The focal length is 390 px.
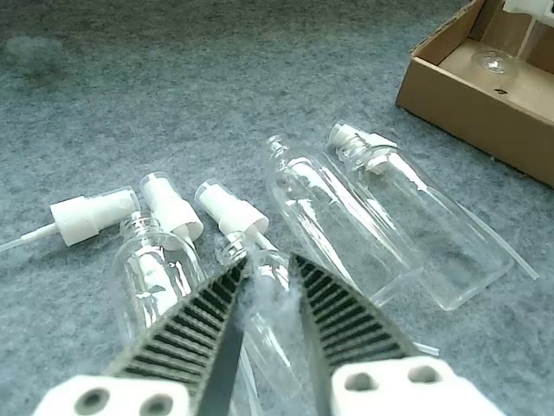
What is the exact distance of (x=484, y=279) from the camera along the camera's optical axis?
22.0 cm

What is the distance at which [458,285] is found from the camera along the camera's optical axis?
0.709 ft

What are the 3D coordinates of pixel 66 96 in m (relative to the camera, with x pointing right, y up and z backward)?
(-0.152, 0.079, -0.283)

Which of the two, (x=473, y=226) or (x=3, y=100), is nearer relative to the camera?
(x=473, y=226)

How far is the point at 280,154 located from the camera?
0.244 m

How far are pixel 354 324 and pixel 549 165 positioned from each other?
231mm

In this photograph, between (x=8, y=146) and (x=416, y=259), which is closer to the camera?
(x=416, y=259)

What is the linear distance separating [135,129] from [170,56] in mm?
89

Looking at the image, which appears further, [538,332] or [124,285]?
[538,332]

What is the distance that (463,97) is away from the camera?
10.50 inches

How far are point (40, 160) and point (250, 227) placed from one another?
145 millimetres

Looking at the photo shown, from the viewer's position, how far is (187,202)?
8.53 inches

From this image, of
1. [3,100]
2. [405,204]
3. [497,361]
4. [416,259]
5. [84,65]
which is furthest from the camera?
[84,65]

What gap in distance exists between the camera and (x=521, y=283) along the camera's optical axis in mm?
220

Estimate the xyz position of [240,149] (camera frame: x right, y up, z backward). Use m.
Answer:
(-0.025, 0.038, -0.266)

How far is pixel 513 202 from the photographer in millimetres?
256

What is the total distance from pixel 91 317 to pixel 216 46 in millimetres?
245

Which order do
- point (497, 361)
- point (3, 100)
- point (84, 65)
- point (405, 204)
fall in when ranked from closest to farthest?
point (497, 361) → point (405, 204) → point (3, 100) → point (84, 65)

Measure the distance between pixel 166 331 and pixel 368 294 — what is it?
137mm

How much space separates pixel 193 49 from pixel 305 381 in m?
0.274

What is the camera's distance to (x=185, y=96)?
0.294 meters

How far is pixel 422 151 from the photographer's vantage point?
0.280 metres

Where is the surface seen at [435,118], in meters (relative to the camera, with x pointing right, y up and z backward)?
(0.117, 0.065, -0.290)
